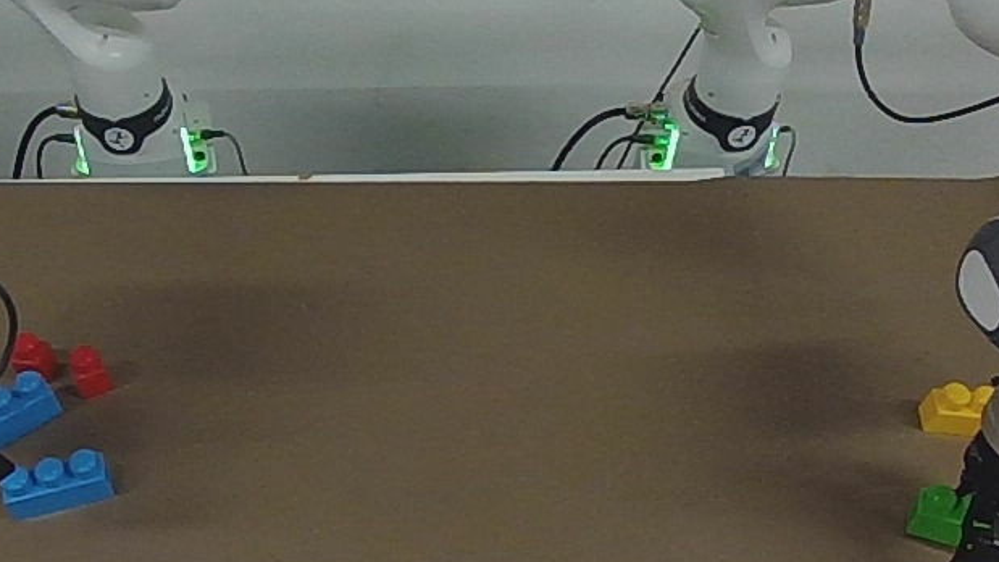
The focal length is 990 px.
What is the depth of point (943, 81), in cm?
194.1
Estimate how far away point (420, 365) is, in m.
1.080
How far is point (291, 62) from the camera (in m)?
1.850
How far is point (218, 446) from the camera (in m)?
1.015
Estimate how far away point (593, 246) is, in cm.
118.5
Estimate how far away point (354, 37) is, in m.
1.815
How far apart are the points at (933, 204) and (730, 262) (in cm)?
28.7
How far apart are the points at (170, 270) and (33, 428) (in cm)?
24.6
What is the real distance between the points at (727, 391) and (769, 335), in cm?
9.1
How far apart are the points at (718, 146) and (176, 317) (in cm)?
75.2
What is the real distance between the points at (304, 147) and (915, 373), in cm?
131.2
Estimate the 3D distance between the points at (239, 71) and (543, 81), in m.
0.579
